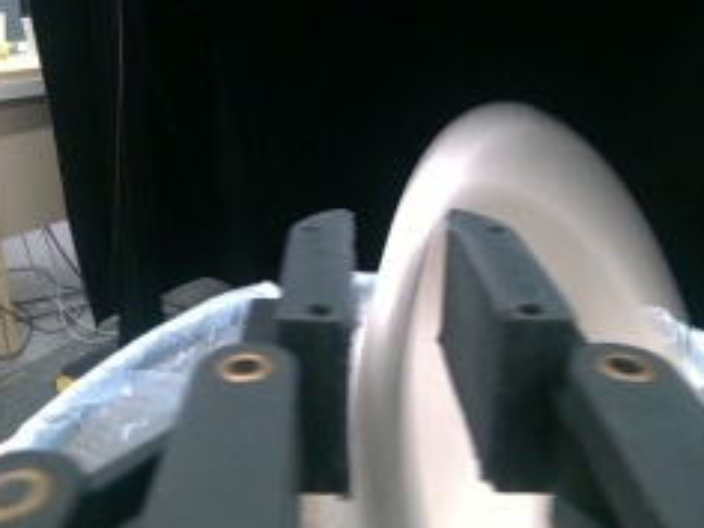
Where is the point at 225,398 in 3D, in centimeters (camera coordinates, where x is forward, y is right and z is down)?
(7.4, -1.5, 1.5)

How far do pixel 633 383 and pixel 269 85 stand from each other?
1375 millimetres

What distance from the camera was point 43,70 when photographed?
4.149 feet

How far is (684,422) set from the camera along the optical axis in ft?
0.233

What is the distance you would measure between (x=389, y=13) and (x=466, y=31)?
155 mm

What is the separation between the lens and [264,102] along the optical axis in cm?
140.6

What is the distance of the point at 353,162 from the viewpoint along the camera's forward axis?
132.4 centimetres

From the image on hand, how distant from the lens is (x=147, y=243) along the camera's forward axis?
1.522 metres

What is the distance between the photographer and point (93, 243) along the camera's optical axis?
4.926 feet

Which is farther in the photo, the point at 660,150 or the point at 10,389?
the point at 10,389

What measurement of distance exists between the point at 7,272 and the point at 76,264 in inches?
7.45

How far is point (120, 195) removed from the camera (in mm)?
1450

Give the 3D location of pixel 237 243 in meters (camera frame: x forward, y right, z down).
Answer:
(1.607, -0.287, -0.053)

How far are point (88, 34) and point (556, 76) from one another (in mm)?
930

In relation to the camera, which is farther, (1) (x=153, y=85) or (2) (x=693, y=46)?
(1) (x=153, y=85)

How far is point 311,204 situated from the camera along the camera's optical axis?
1.432 meters

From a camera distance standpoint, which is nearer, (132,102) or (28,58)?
(132,102)
